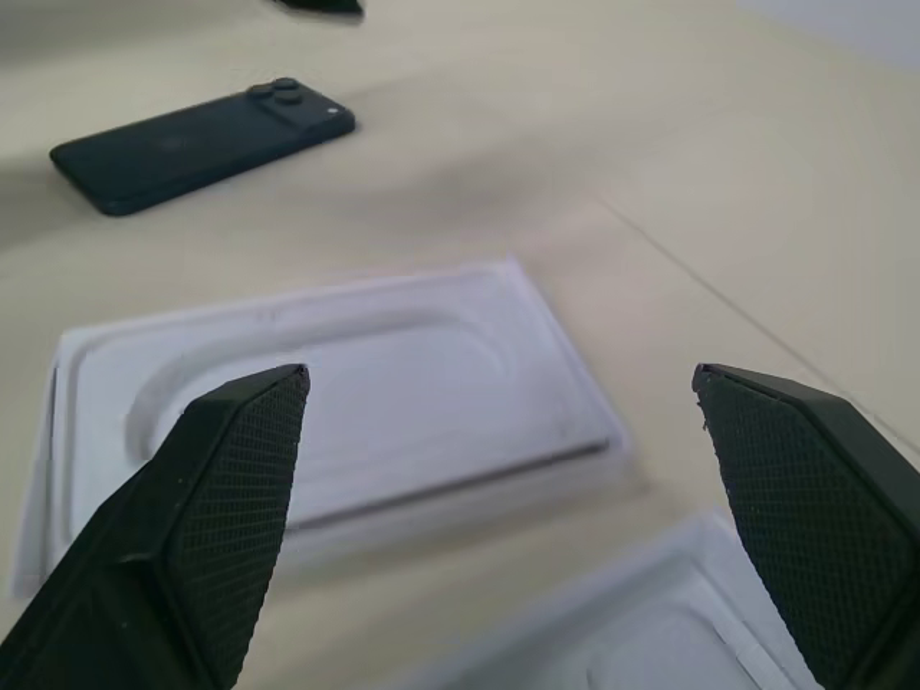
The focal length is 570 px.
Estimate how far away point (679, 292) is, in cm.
25.2
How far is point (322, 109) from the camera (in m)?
0.349
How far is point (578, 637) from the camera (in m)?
0.146
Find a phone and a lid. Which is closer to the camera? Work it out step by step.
Phone: at (130, 168), depth ≈ 30.1 cm
Lid: at (822, 492), depth ≈ 6.8 cm
Depths: 6.8 < 30.1
Closer: lid
